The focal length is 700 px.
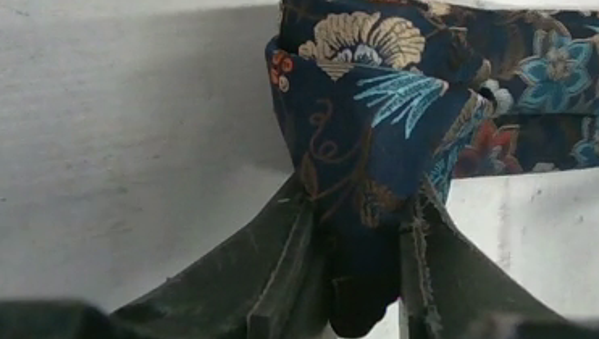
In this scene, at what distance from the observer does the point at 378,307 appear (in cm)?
12.0

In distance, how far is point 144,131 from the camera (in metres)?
0.170

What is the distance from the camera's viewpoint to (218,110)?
0.587ft

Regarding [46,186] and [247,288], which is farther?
[46,186]

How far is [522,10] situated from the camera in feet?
0.750

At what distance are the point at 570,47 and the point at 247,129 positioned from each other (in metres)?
0.121

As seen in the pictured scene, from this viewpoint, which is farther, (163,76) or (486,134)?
(486,134)

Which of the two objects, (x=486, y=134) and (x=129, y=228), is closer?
(x=129, y=228)

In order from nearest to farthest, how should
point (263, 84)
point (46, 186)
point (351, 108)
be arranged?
point (351, 108), point (46, 186), point (263, 84)

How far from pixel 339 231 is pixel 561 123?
0.510 feet

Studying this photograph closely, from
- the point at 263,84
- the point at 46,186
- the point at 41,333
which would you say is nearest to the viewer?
the point at 41,333

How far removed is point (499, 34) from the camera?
0.704 ft

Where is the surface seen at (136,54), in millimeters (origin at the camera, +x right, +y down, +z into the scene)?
(-37, -27, 164)

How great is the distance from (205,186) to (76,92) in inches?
1.56

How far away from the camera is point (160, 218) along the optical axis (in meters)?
0.177

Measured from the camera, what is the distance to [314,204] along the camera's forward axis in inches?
4.66

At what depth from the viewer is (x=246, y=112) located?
0.183 meters

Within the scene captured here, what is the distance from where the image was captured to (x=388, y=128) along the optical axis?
11.1 centimetres

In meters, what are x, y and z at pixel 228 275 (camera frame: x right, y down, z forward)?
(-0.008, 0.013, 0.091)

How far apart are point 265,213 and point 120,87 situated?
6.7 cm

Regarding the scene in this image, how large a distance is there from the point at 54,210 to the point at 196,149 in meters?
0.035

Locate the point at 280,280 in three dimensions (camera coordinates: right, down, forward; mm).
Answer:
(-2, 13, 88)
